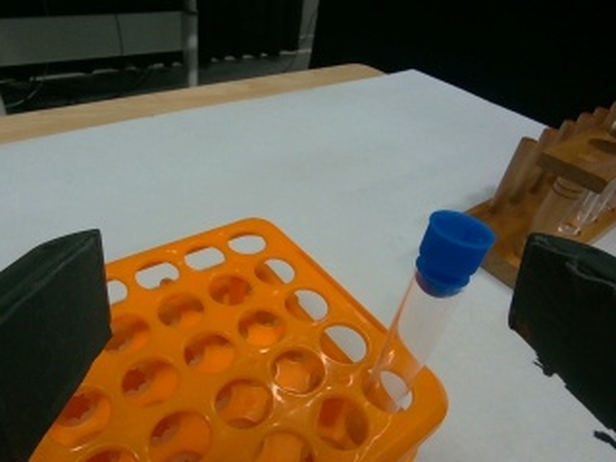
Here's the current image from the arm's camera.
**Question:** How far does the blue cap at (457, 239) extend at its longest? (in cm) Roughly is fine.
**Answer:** 2

